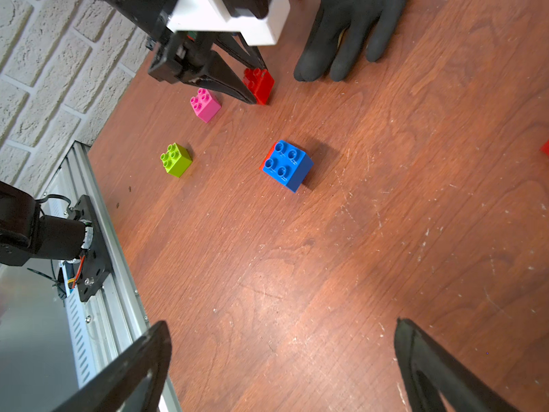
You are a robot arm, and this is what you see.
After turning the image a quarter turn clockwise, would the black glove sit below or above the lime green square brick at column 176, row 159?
Below
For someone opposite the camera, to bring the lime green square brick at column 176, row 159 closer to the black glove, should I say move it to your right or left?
Left
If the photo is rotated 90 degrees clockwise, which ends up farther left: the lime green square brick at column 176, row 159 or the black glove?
The lime green square brick
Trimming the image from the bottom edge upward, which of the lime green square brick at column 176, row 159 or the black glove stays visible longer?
The black glove
